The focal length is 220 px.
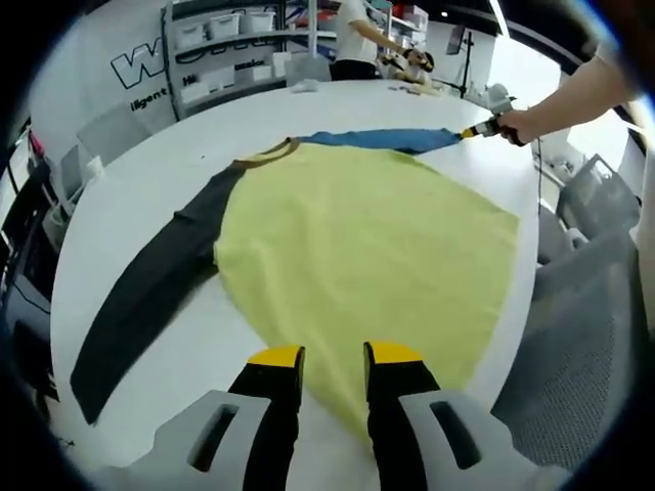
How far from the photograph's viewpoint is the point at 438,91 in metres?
1.153

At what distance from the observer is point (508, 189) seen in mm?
324

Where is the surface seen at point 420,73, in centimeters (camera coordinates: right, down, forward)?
(80.6, -156.5, 139.0)

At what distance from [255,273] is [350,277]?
0.288 feet

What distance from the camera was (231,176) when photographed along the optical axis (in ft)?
0.995

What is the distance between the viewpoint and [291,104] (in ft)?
2.017

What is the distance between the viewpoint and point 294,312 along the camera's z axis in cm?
17.1

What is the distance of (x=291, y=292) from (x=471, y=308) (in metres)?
0.173

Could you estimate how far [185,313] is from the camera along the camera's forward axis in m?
0.167

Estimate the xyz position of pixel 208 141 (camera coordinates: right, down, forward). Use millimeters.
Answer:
(-305, -256, 430)

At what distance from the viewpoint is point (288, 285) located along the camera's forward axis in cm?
18.7

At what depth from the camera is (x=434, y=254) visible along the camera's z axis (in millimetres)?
216

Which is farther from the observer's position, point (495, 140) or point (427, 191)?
point (495, 140)

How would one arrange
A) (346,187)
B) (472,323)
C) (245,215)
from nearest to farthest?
(472,323) < (245,215) < (346,187)

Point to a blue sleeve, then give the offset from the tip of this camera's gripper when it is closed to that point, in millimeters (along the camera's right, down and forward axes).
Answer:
[378,139], offset (98, -267, 278)

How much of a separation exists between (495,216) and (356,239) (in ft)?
0.766

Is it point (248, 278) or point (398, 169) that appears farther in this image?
point (398, 169)

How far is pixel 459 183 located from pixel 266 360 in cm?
36.9

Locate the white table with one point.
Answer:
(132, 194)

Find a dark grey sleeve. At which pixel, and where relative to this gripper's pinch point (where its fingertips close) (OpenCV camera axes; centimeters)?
(155, 276), offset (-19.8, -1.5, 6.1)
